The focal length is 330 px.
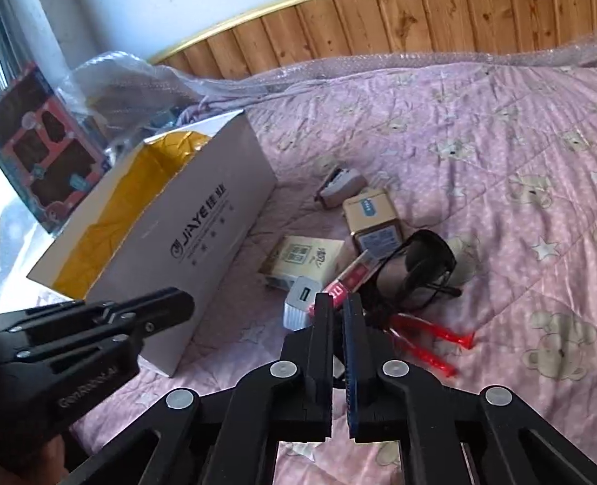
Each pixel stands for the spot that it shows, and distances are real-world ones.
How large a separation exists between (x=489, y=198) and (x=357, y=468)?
0.946 ft

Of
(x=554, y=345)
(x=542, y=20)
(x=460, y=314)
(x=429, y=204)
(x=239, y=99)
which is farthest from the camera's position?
(x=239, y=99)

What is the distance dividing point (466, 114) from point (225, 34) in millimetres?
630

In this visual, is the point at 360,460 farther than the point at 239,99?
No

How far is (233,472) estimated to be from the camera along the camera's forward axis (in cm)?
4.9

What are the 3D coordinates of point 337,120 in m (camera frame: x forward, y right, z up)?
(0.569, 0.068, 0.220)

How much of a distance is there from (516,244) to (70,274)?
55.8cm

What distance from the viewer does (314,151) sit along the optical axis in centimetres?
51.4

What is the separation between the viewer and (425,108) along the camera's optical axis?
0.491 meters

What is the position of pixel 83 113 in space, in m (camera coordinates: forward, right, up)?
(0.891, -0.743, 0.411)

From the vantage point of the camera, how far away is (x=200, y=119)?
87.6cm

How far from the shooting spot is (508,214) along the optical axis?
283mm

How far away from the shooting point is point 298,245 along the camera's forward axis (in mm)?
335

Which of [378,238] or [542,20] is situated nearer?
[378,238]

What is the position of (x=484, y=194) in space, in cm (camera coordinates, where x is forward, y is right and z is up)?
(31.8, 20.1, 5.0)

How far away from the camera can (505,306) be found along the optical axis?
22.6cm

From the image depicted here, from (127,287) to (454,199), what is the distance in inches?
13.23

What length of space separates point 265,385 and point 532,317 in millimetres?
232

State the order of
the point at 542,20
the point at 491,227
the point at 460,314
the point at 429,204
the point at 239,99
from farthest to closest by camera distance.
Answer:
the point at 239,99, the point at 542,20, the point at 429,204, the point at 491,227, the point at 460,314

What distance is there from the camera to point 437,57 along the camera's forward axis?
0.576m

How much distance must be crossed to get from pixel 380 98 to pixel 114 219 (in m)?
0.522

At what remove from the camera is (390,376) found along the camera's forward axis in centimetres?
7.5
